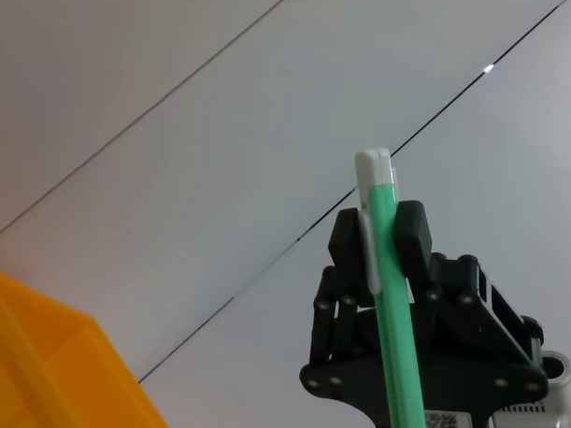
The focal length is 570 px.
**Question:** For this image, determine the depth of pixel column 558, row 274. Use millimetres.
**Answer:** Approx. 745 mm

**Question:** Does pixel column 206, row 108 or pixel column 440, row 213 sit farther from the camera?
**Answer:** Pixel column 440, row 213

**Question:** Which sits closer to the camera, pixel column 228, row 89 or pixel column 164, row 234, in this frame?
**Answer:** Pixel column 228, row 89

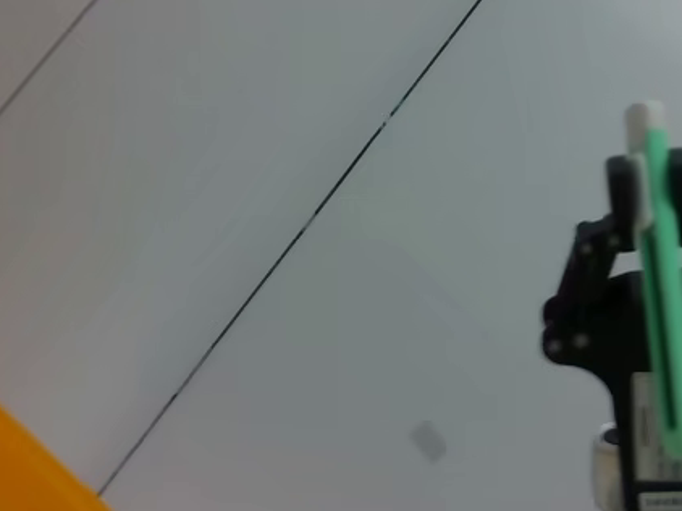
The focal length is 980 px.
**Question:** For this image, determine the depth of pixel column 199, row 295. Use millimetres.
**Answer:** Approx. 794 mm

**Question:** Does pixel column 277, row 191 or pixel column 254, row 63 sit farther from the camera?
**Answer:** Pixel column 277, row 191

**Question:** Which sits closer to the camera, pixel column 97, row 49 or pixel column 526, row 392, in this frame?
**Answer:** Pixel column 97, row 49

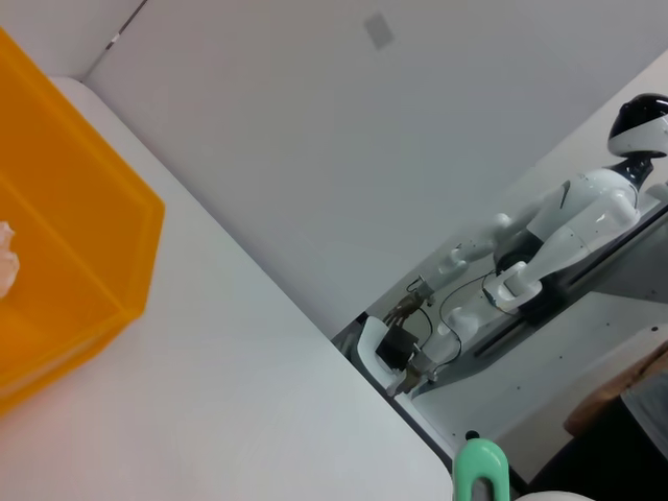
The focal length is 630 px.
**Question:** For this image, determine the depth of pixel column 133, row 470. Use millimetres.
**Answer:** Approx. 386 mm

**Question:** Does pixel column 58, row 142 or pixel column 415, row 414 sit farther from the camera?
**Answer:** Pixel column 415, row 414

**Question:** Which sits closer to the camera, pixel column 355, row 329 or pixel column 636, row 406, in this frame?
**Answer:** Pixel column 636, row 406

